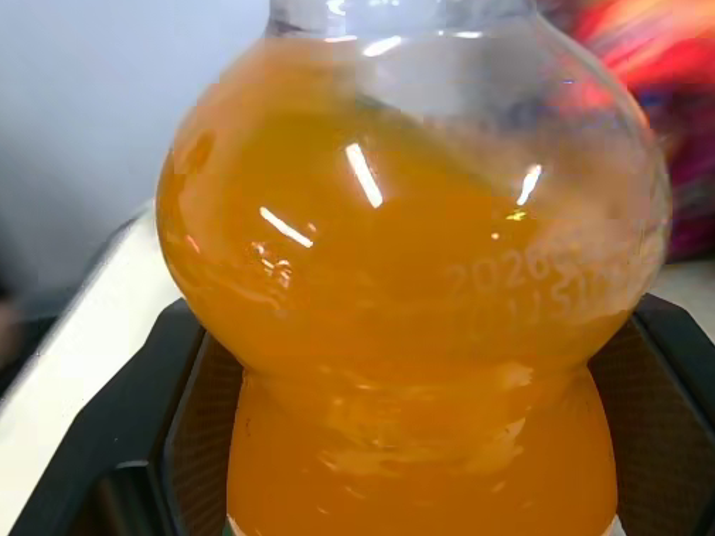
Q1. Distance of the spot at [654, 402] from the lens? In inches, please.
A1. 2.7 inches

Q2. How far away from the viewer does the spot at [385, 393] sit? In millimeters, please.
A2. 65 millimeters

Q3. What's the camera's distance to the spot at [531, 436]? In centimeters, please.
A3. 7.3 centimeters

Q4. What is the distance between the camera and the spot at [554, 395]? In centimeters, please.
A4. 7.2 centimeters

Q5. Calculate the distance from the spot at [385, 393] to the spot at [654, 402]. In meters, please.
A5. 0.034 meters

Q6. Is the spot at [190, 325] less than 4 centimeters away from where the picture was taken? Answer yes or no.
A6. No

